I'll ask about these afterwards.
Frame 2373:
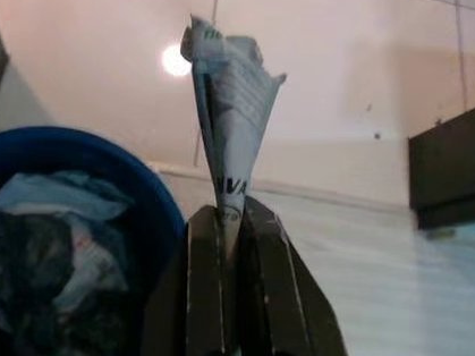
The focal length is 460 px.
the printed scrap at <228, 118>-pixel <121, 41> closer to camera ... the printed scrap at <228, 118>
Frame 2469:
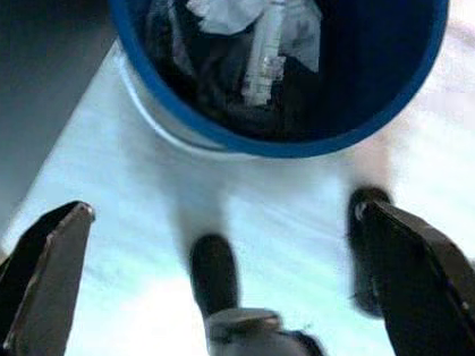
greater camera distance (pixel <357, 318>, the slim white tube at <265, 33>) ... pixel <357, 318>
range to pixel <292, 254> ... 678 mm
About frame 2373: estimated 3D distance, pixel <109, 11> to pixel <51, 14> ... 109 mm
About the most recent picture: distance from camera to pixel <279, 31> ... 506 mm
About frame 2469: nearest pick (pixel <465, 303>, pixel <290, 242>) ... pixel <465, 303>
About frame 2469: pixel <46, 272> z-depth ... 79 mm
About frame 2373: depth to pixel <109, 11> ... 865 mm
